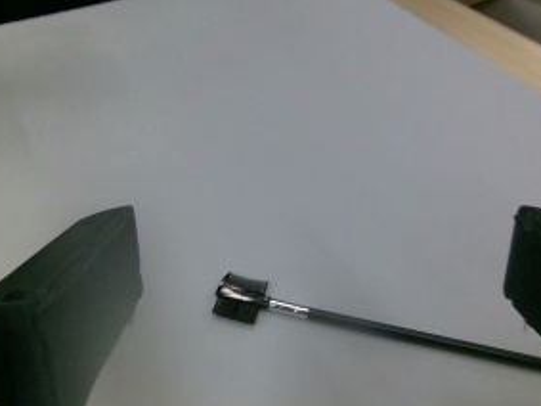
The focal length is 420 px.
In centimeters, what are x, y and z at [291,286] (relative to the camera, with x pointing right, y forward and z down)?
(1.2, 22.3, 4.4)

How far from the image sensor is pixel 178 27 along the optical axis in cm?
41.5

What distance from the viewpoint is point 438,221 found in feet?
0.801

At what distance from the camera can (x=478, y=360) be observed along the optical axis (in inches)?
7.51

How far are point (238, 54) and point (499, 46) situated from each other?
0.858 ft

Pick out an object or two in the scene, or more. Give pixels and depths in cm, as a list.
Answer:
- small black brush (360, 320): 20.4 cm

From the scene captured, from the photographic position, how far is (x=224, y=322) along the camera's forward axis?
212 mm

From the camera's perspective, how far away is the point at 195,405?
187 millimetres

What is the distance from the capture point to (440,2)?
18.50 inches

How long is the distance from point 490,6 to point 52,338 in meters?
1.948

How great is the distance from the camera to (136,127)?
1.041ft

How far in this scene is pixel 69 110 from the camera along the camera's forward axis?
33.6 centimetres

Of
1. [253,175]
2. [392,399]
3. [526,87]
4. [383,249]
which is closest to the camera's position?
[392,399]

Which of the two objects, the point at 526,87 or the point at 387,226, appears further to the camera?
the point at 526,87

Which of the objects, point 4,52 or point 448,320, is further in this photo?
point 4,52

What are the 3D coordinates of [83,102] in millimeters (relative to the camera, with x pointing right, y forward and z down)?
(-152, 341, -82)

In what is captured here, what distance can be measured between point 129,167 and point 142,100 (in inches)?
3.04

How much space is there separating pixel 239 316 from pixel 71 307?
15.2 centimetres
